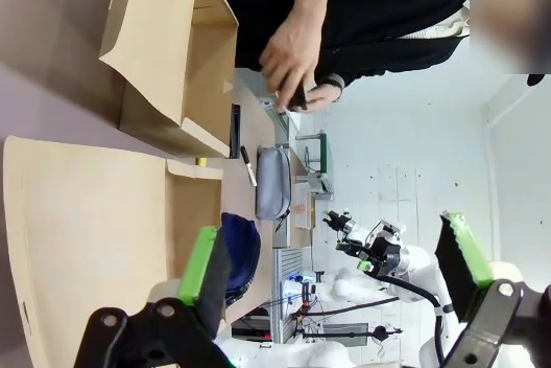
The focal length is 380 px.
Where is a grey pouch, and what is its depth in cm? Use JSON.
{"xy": [274, 176], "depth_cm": 111.1}
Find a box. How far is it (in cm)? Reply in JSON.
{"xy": [170, 32], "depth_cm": 36.7}
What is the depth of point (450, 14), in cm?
73.9
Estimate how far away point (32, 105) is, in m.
0.28
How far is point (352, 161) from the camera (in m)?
4.17
